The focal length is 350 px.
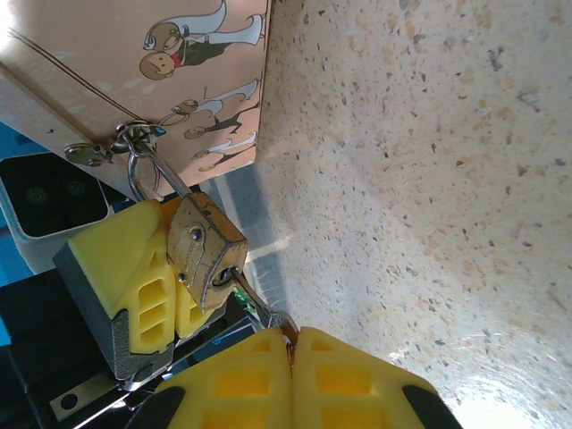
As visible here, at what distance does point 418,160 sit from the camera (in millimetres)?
104

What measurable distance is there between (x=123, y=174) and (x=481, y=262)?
149 mm

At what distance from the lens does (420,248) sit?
0.119 meters

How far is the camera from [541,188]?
73 millimetres

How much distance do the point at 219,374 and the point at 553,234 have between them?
7.6 centimetres

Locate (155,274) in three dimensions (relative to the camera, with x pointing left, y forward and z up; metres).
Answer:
(0.045, 0.119, -0.019)

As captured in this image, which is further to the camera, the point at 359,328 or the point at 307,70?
the point at 359,328

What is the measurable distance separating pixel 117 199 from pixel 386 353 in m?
0.164

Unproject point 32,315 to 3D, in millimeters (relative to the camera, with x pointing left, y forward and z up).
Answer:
(106, 144, -41)

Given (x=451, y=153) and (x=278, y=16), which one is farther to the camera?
(x=278, y=16)

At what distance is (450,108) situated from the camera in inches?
3.41

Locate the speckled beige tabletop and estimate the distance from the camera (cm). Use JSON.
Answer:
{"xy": [402, 180], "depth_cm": 11.4}

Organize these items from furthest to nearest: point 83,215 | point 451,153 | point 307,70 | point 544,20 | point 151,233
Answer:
1. point 83,215
2. point 307,70
3. point 151,233
4. point 451,153
5. point 544,20

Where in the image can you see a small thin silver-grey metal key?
(265, 309)

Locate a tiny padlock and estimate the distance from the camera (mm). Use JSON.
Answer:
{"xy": [208, 252], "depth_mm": 108}

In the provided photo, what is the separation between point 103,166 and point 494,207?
5.89 inches

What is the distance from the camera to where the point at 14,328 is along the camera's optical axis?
0.457 feet

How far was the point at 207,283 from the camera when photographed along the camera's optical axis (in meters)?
0.110

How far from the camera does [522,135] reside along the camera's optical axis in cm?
7.2

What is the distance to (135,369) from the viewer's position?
139 millimetres
